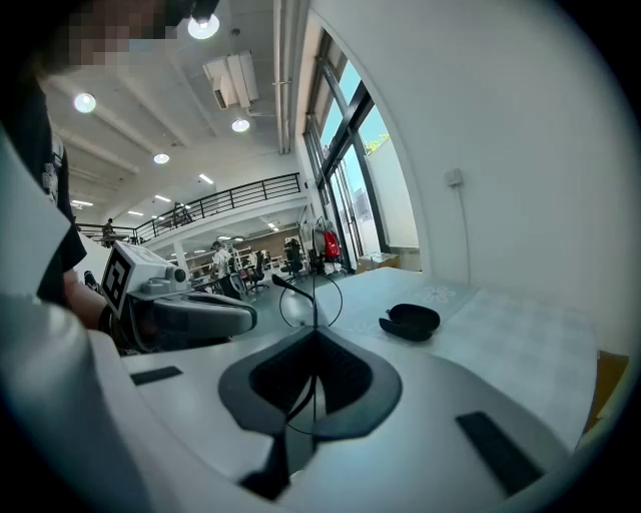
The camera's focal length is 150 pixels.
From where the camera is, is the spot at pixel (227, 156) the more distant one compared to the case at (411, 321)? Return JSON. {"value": true}
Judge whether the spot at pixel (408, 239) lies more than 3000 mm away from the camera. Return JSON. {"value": false}
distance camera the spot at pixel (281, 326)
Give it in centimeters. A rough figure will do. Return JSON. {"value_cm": 205}
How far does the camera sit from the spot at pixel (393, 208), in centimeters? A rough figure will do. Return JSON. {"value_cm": 173}
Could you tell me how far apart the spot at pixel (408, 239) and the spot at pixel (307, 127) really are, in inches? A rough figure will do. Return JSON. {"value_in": 181}
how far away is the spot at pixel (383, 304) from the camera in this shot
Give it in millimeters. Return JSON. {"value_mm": 593}
